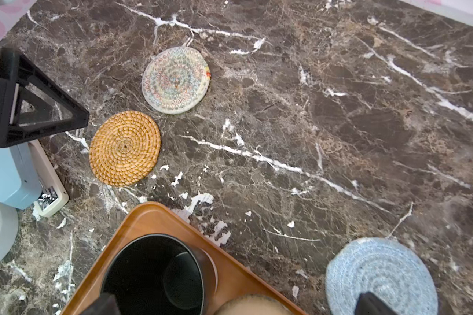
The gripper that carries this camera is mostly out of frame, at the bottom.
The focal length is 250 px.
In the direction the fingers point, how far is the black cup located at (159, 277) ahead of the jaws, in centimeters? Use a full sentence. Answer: In the pointing direction, the distance still to close between the jaws and the black cup located at (159, 277) is 13.7 centimeters.
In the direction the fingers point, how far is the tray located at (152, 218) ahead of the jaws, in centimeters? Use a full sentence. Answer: In the pointing direction, the distance still to close between the jaws and the tray located at (152, 218) is 19.4 centimeters.
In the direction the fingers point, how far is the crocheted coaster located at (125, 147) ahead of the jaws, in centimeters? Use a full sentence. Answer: In the pointing direction, the distance still to close between the jaws and the crocheted coaster located at (125, 147) is 26.5 centimeters.
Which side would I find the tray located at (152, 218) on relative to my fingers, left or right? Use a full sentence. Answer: With respect to the fingers, the tray located at (152, 218) is located on the left.
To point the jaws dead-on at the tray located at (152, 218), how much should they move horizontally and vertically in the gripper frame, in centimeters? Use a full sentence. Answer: The sideways and vertical offset from the gripper's axis to the tray located at (152, 218) is 10.2 centimeters left and 11.1 centimeters down.
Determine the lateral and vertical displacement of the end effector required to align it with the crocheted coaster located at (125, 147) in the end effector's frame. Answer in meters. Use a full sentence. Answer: The sideways and vertical offset from the gripper's axis to the crocheted coaster located at (125, 147) is 0.151 meters left and 0.047 meters down.
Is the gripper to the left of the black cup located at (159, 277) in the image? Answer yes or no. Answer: No
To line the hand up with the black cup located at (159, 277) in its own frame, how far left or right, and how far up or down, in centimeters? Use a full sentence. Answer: Aligning the claw with the black cup located at (159, 277) in the gripper's own frame takes 8.2 centimeters left and 14.4 centimeters down.
